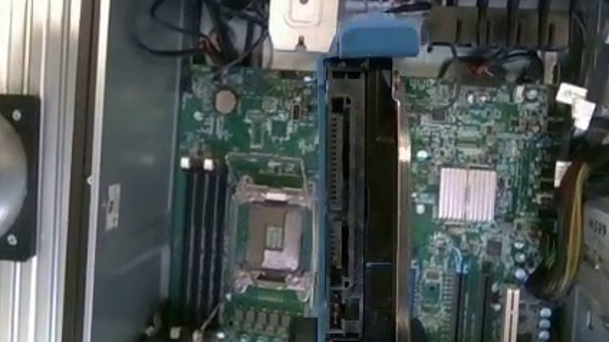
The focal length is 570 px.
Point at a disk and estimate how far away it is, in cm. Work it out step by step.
Pixel: (361, 213)
Opposite edges: (325, 213), (399, 211)
Span in pixels = √((399 - 325)² + (213 - 211)²) = 74 px
Real span ≈ 1.4 cm
Distance from the camera = focal length × real span / span in pixels = 570 × 1.4 / 74 = 10.8 cm
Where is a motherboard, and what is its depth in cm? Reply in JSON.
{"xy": [473, 196], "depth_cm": 46.2}
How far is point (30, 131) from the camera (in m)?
0.538
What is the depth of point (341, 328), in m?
0.111
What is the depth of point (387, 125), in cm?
11.2
